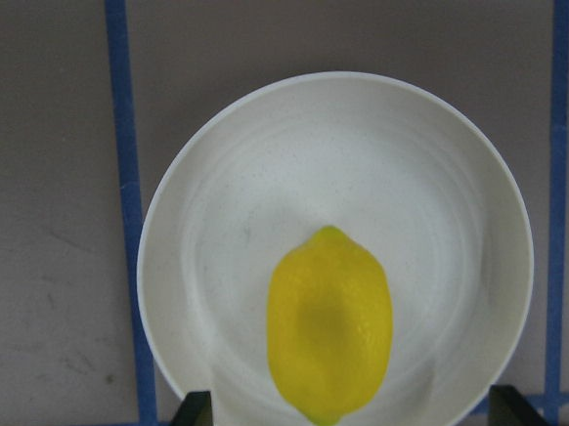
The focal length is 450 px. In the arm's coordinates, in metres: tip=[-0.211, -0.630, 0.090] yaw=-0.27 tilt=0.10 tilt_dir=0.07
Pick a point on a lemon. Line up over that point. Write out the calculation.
Lemon: pixel (329, 328)
Spot straight below the gripper: (335, 367)
Gap right in the picture ≈ -0.003 m
Gap up in the picture ≈ 0.017 m
Picture right, in the arm's axes = (cos(yaw), sin(yaw)) = (cos(-0.27), sin(-0.27)) = (0.964, -0.267)
Picture up, in the arm's axes = (-sin(yaw), cos(yaw)) = (0.267, 0.964)
Move = gap right · picture right + gap up · picture up = -0.003 · (0.964, -0.267) + 0.017 · (0.267, 0.964) = (0.002, 0.017) m
New position = tip + move = (-0.211, -0.630) + (0.002, 0.017) = (-0.209, -0.613) m
Length of the move = √(0.002² + 0.017²) = 0.017 m
Already lined up (within 0.02 m)? 0.017 < 0.02, so yes
